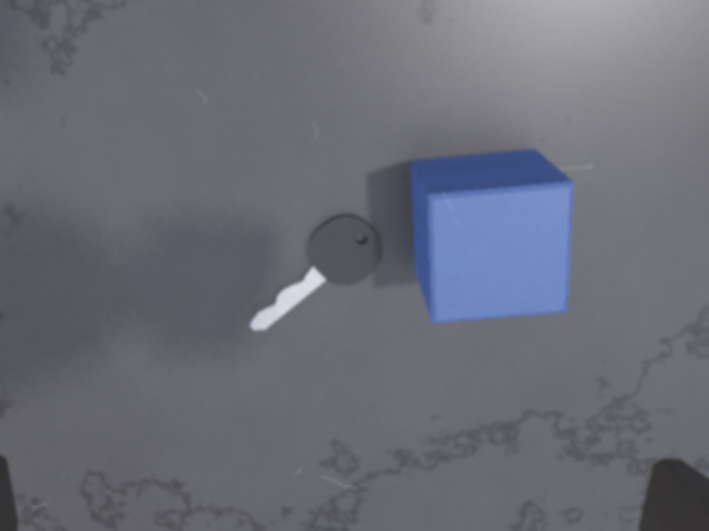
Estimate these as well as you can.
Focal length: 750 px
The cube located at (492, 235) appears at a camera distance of 218 mm.
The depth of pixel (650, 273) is 271 mm.
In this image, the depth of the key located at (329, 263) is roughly 259 mm.
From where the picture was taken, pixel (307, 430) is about 289 mm away.
